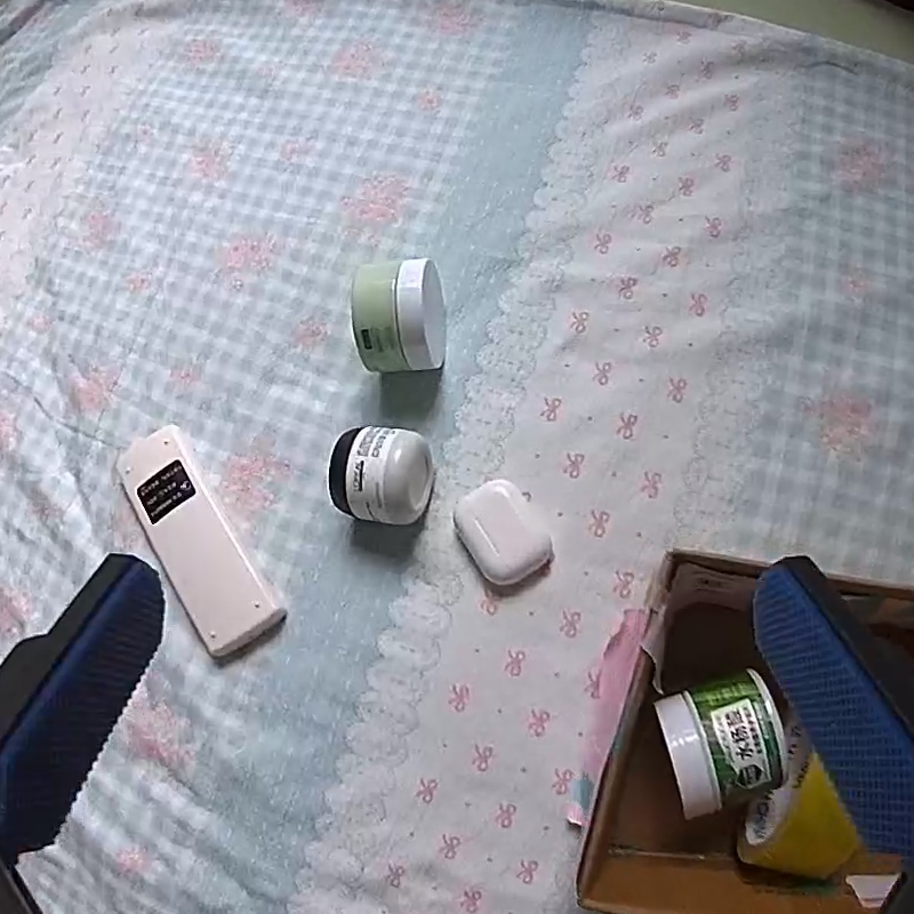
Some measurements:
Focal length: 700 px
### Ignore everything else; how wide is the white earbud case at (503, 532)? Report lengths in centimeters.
4.8

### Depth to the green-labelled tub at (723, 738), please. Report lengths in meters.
0.283

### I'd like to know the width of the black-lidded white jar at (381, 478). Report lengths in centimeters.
6.2

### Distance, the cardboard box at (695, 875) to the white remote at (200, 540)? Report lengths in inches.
14.1

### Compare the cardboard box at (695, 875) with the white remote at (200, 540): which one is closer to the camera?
cardboard box

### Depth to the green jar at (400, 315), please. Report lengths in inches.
16.1

